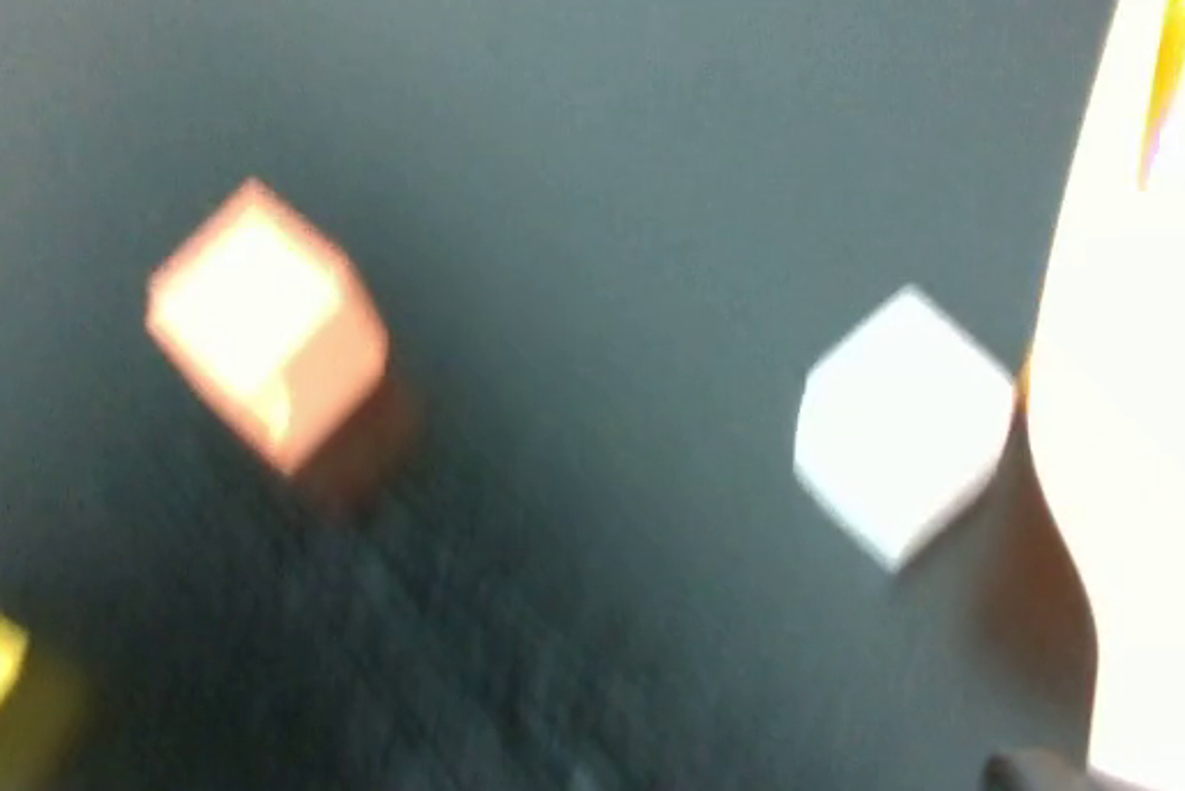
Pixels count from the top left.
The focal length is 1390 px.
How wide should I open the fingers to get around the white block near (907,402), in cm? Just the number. 5.1
